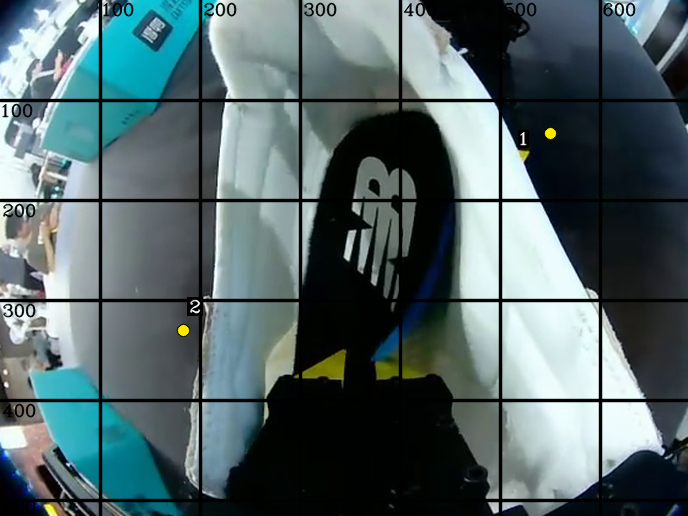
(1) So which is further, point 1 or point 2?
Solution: point 2
